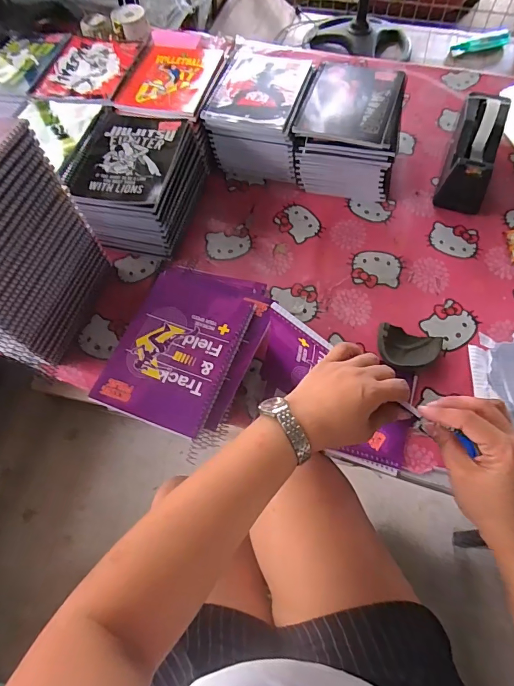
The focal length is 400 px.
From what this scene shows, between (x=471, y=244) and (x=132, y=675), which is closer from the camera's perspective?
(x=132, y=675)

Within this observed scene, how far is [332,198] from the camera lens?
73.3 cm

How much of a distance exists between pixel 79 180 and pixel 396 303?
20.85 inches

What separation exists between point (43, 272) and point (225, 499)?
39.0 centimetres

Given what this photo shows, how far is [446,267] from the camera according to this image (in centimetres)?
65.3

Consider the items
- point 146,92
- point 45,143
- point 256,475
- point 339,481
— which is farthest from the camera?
point 146,92

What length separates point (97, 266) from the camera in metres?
0.629

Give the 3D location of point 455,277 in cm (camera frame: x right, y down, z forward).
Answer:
(32.3, -10.6, 64.4)

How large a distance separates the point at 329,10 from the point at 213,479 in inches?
78.98

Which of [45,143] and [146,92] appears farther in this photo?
[146,92]

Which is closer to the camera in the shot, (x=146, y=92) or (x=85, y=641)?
(x=85, y=641)

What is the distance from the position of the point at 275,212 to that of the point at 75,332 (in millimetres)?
399

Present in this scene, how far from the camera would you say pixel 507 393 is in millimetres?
538

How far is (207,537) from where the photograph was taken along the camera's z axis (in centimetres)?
31.2

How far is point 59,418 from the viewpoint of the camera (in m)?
1.255

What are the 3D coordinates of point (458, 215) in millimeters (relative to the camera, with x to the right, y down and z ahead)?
(358, -227, 707)

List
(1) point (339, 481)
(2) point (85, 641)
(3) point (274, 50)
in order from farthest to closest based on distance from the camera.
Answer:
1. (3) point (274, 50)
2. (1) point (339, 481)
3. (2) point (85, 641)

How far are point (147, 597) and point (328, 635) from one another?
23.5 cm

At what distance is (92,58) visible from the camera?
771 mm

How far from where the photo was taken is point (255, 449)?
0.345 meters

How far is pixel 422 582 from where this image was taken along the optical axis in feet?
3.507

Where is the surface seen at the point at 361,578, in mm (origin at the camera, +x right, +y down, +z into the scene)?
(111, 250, 421)

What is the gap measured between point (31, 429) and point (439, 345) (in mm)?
1197
